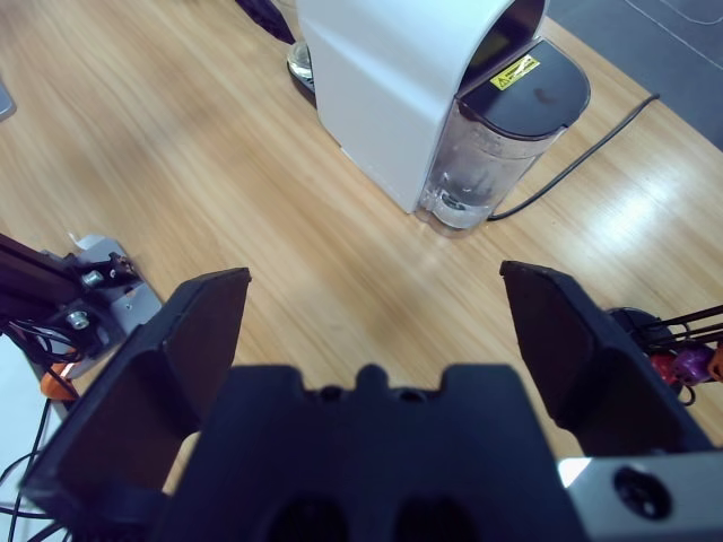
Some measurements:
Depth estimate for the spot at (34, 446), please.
About 30.2 cm.

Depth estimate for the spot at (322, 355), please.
About 34.5 cm.

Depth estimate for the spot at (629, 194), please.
About 42.7 cm.

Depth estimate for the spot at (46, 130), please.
About 41.0 cm.

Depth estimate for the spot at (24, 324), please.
About 26.8 cm.

